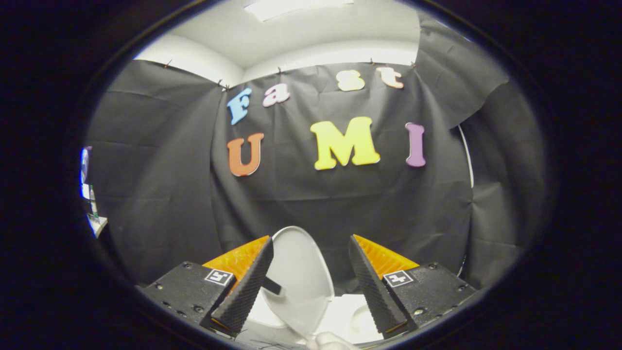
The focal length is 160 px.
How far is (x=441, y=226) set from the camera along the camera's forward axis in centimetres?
74.0

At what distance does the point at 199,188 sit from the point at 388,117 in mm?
1407

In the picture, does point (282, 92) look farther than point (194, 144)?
Yes

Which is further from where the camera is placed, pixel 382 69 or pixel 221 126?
pixel 221 126

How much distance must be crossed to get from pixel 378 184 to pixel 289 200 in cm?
57.3

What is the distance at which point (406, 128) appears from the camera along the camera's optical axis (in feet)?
2.74

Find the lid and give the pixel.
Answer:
(299,281)

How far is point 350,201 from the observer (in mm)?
923

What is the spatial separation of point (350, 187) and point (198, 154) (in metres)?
1.09

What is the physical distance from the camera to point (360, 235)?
0.92m

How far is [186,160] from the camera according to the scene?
2.593 feet

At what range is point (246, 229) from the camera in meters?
1.05

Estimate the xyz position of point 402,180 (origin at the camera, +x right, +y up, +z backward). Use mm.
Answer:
(529, -19, -853)

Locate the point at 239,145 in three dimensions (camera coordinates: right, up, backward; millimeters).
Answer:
(-562, 275, -1045)

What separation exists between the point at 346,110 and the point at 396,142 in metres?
0.40

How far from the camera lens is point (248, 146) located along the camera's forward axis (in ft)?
3.43

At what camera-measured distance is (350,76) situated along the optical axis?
91.6 cm
